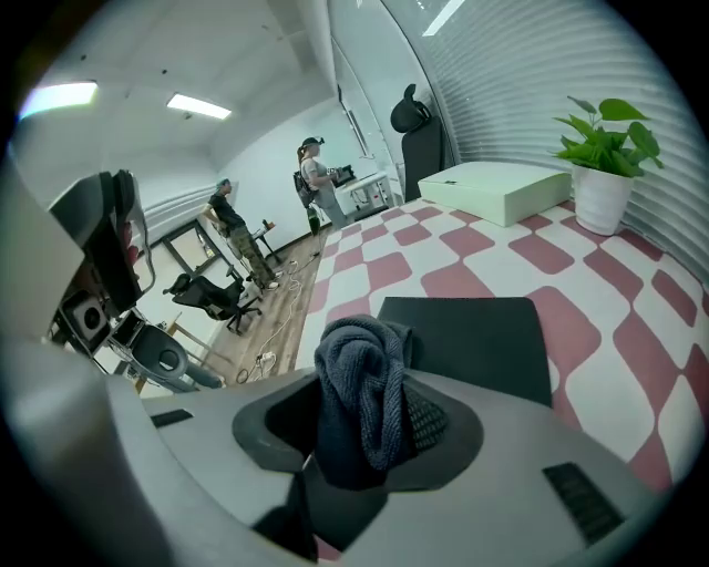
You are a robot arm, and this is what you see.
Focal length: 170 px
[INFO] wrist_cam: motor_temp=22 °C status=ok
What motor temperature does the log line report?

The log line reports a motor temperature of 22 °C.

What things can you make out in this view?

I can see a dark bunched cloth, a flat black item, a pale box, a potted plant, a patterned tablecloth, office chairs, cables, ceiling lights, window blinds and two people.

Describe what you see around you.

I'm looking through a wide fisheye lens across a table with a wavy, checkered pink-and-white covering, with my gripper holding or touching a bunched dark cloth near the bottom. A pale box and a leafy plant sit further along the table. Beyond it is a bright room with two people standing, an office chair and some equipment.

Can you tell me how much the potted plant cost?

No, a photo can't show what the plant cost.

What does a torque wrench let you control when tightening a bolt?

The amount of turning force applied.

Measure how far the bunched grey cloth at (366, 360) and the white box at (499, 189) are from each other.

31.4cm

